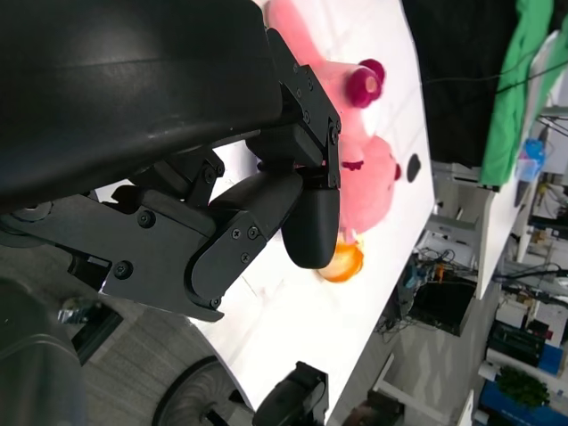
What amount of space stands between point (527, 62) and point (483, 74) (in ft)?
0.401

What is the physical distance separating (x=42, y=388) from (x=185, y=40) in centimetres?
42.0

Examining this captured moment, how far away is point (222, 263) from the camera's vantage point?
4.03 inches

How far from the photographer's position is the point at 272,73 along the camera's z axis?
0.091m

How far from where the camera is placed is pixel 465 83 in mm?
888

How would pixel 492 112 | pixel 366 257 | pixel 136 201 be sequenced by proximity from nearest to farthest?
pixel 136 201 < pixel 366 257 < pixel 492 112

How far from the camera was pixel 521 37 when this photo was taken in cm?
76.4

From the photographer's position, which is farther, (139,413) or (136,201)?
(139,413)

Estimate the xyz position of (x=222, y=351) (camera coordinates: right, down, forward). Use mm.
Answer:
(-69, 156, 396)

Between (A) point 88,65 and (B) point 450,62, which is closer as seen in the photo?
(A) point 88,65

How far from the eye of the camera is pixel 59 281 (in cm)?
83.4

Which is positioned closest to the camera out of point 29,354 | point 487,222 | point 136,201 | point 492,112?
point 136,201

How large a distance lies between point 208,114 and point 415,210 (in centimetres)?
79.6

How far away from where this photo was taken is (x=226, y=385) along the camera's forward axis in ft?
4.530

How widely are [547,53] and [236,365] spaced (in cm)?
116.6

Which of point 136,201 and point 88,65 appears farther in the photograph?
point 136,201

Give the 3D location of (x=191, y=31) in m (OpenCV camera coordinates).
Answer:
(-0.018, -0.035, 0.068)

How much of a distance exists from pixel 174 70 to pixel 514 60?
0.970 m

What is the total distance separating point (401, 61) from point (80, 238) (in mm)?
630

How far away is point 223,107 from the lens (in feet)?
0.252

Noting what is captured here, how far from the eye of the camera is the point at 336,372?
64.2cm

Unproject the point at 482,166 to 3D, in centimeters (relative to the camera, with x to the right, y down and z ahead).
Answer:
(59.2, -14.0, 103.9)

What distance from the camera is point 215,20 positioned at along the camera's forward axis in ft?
0.240
